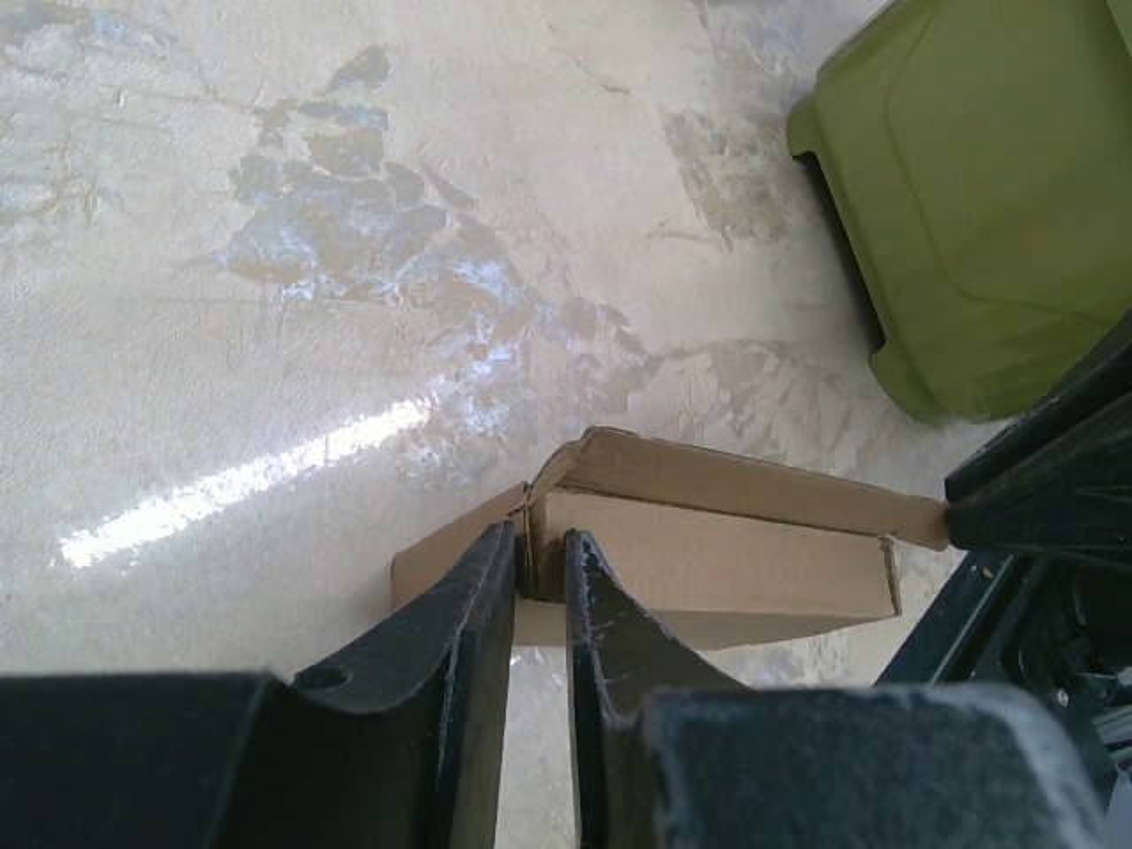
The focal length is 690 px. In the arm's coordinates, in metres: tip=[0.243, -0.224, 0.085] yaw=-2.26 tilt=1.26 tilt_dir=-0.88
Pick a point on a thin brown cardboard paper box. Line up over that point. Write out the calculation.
Thin brown cardboard paper box: at (745, 549)
Where the gripper would land: (539, 544)
Gap right in the picture ≈ 0.056 m
Gap up in the picture ≈ 0.003 m
Picture right, in the arm's axes = (cos(yaw), sin(yaw)) = (cos(-2.26), sin(-2.26)) = (-0.636, -0.772)
Picture up, in the arm's axes = (-sin(yaw), cos(yaw)) = (0.772, -0.636)
Move = gap right × picture right + gap up × picture up = 0.056 × (-0.636, -0.772) + 0.003 × (0.772, -0.636) = (-0.033, -0.045) m
Goal = tip + move = (0.243, -0.224) + (-0.033, -0.045) = (0.210, -0.269) m
Distance to move = √((-0.033)² + (-0.045)²) = 0.056 m
Lined up before the move (within 0.02 m)? 0.056 ≥ 0.02, so no
